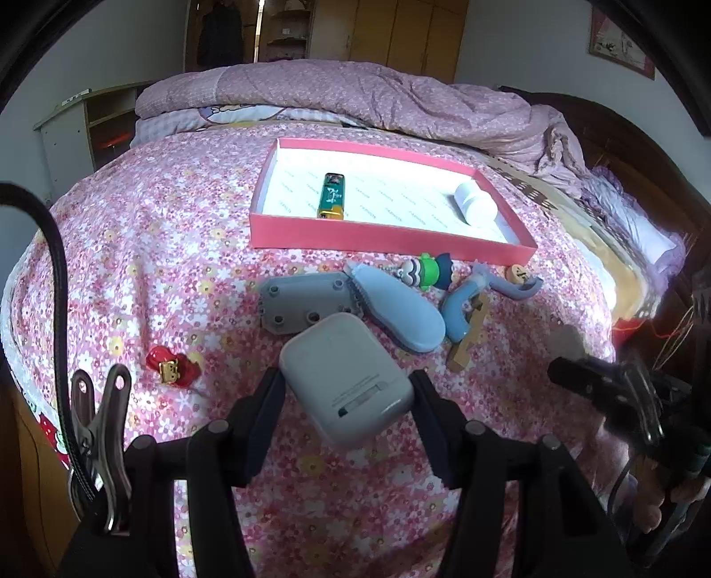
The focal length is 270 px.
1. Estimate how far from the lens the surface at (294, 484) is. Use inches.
4.7 inches
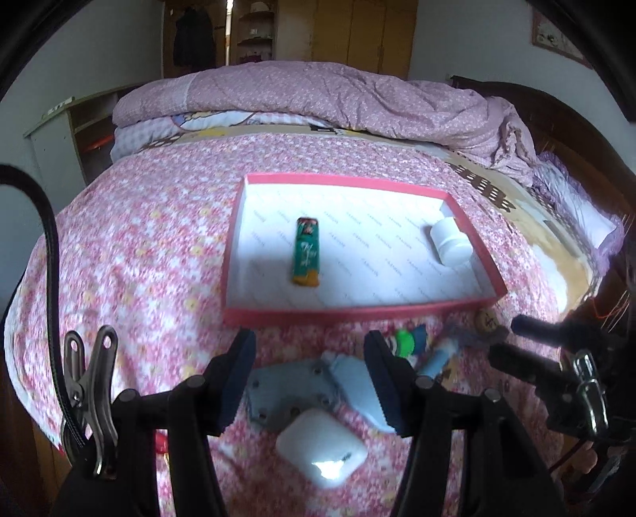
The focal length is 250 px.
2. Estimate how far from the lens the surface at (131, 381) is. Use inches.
5.3 inches
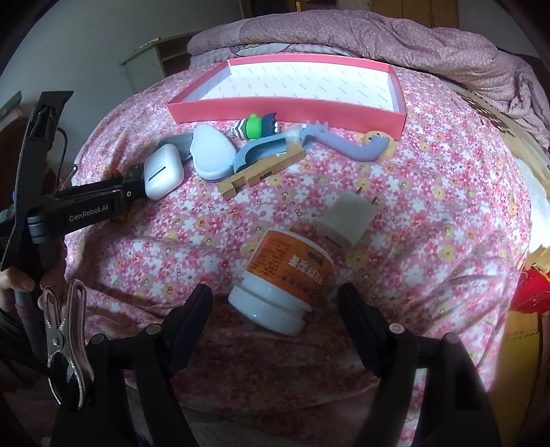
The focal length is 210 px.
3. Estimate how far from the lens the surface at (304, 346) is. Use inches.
3.9 inches
